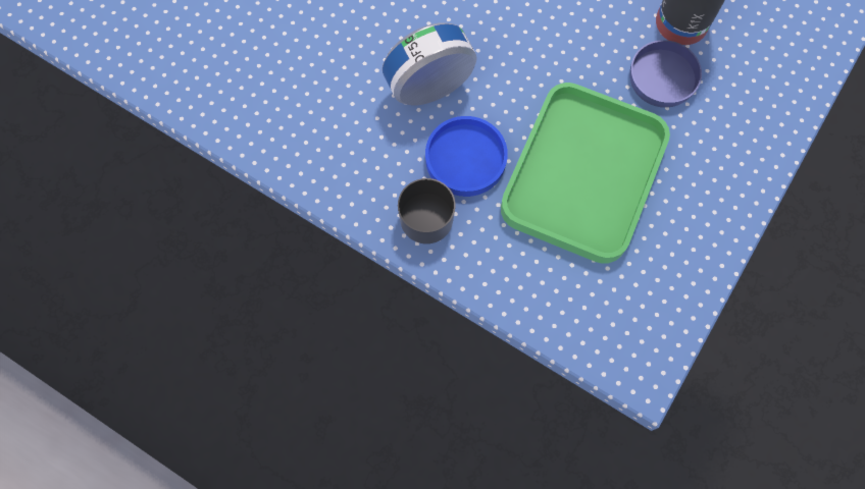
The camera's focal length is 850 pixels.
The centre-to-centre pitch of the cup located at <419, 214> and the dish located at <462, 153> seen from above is 71 millimeters.
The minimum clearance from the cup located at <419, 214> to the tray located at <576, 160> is 44 millimeters.
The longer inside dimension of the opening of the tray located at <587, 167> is 145 millimeters.
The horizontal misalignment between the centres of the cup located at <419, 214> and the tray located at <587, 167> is 155 millimeters.
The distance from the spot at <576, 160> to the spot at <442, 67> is 155 millimeters.
